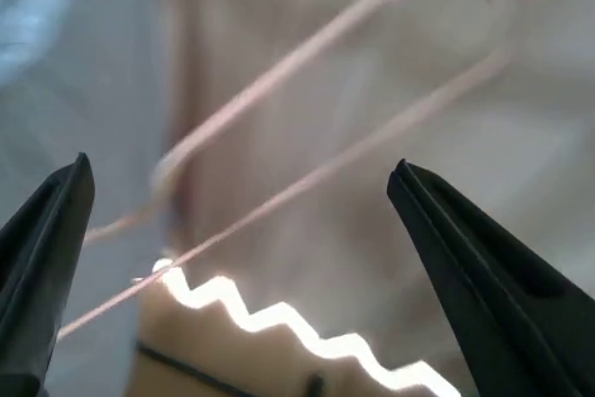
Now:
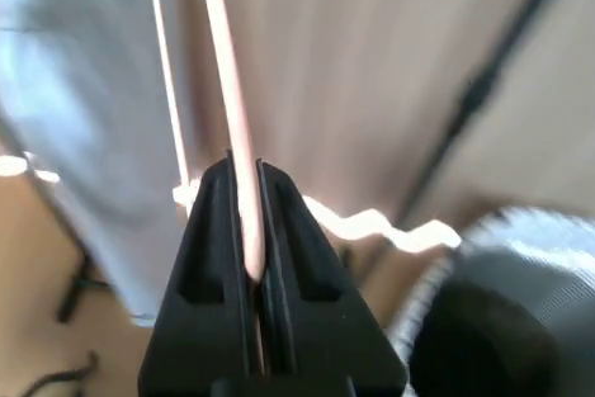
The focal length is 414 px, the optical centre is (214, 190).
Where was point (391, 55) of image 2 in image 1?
hidden
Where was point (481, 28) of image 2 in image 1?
[560, 219]
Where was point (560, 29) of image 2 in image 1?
out of view
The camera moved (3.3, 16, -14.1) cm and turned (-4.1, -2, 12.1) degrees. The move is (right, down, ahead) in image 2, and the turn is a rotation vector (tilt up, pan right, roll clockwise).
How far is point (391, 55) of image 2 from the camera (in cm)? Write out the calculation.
Match in image 1: hidden, so can't triangulate
Depth ≈ 70.0 cm
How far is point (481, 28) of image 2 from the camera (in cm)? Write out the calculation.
Match in image 1: (560, 219)
Lens distortion: small
Corrected for the turn = (560, 219) rotated by (4.1, 2, -12.1) degrees = (582, 113)
Shift in x = 582 − 481 = 101 px
Pixels from centre = 582 − 214 = 368 px
Depth = (focal length × move right − pixels from centre × move ahead) ÷ shift = (414 × 3.3 − 368 × (-14.1)) ÷ 101 = (1366.2 − (-5188.8)) ÷ 101 = 6555 ÷ 101 = 64.9 cm
